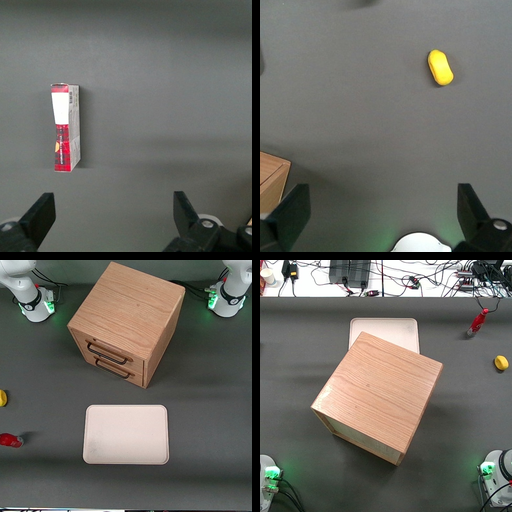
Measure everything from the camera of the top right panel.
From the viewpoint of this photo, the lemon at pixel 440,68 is 56 centimetres away.
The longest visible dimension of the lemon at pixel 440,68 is 8 centimetres.
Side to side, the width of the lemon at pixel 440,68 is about 4 centimetres.
